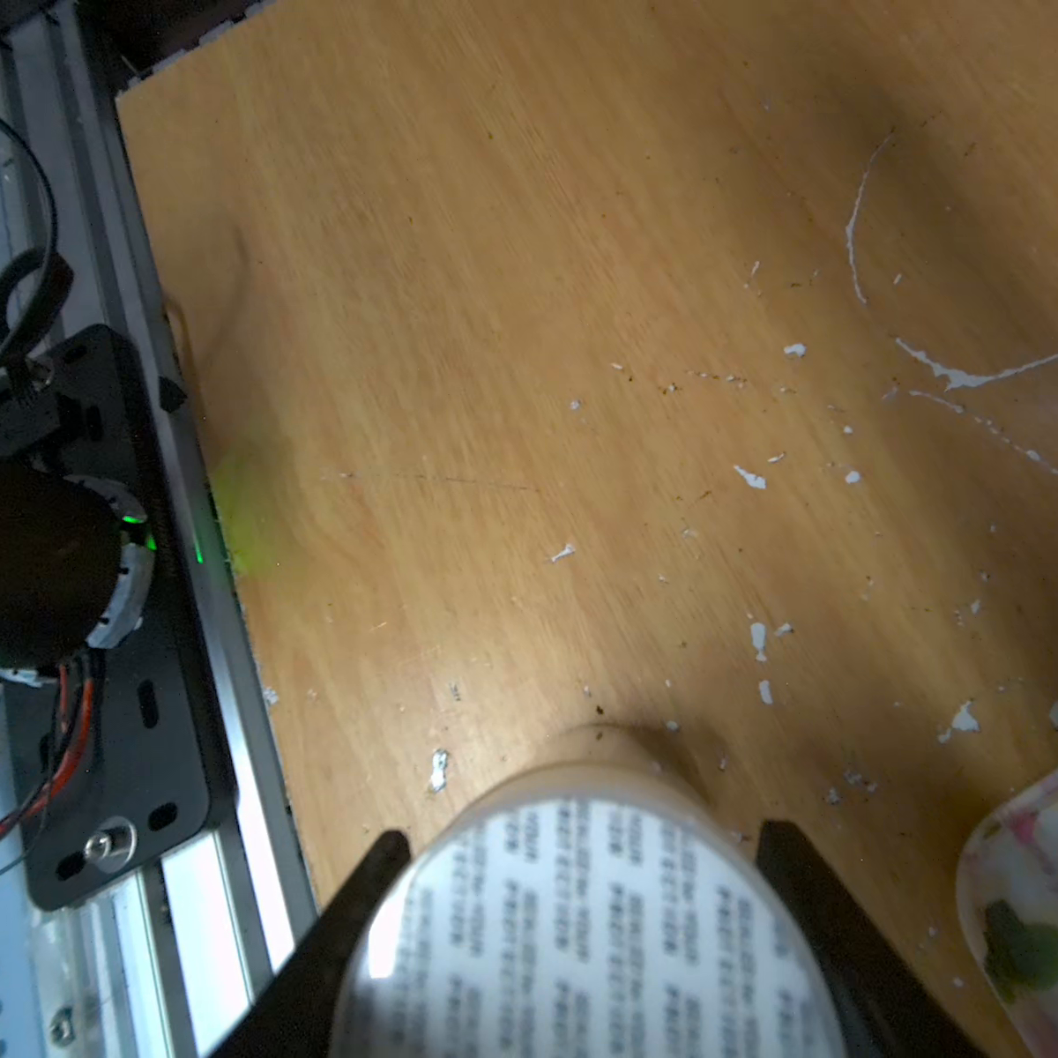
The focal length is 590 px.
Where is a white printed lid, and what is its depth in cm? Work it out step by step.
Location: (579, 927)
Endpoints: (369, 927), (795, 927)
Size in the image = 795 - 369 = 426 px
Physical size ≈ 4.5 cm
Distance = focal length * physical size / size in the image = 590 * 4.5 / 426 = 6.2 cm
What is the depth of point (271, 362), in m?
0.242
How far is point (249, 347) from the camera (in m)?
0.246
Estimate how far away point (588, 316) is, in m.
0.220
